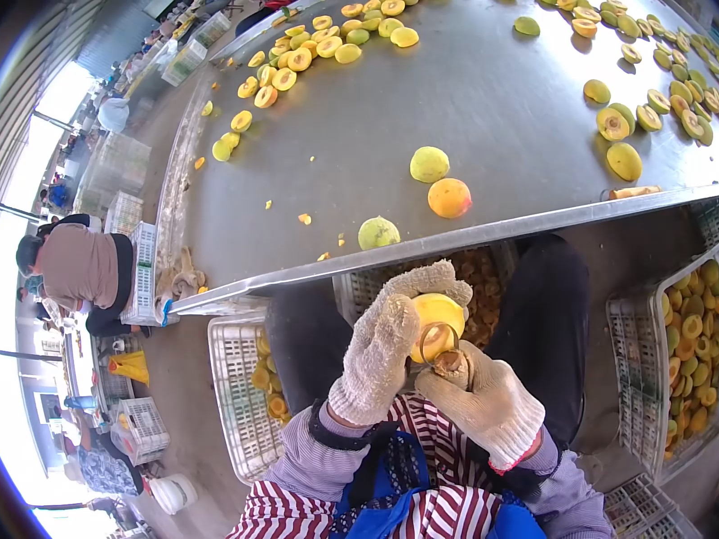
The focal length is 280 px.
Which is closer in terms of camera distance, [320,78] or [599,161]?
[599,161]

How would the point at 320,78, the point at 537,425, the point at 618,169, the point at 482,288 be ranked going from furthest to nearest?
the point at 482,288 > the point at 320,78 > the point at 618,169 > the point at 537,425

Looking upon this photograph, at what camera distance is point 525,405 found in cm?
18.5

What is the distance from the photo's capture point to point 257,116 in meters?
0.607

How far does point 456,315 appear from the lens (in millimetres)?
205

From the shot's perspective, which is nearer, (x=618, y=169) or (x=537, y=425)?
(x=537, y=425)

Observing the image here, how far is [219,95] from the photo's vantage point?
74.7cm

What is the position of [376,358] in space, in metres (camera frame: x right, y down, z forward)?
(0.012, 0.064, 0.191)

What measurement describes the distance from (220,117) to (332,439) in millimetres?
904

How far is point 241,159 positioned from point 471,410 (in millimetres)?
670

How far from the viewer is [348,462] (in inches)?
9.33

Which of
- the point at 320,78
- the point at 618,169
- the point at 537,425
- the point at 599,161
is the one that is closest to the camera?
the point at 537,425

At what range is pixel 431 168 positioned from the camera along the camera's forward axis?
0.363 meters

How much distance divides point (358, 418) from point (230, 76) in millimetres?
1116

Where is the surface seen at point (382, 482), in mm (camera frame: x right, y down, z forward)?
(22, 249, 251)

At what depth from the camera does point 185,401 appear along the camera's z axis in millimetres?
1188

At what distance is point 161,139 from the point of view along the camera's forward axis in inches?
71.52

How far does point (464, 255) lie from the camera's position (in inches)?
27.81

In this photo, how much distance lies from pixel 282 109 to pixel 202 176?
299mm

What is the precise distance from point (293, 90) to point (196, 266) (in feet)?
1.621

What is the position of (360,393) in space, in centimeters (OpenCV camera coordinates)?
(-0.1, 9.9, 20.5)

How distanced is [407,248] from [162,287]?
0.649 meters
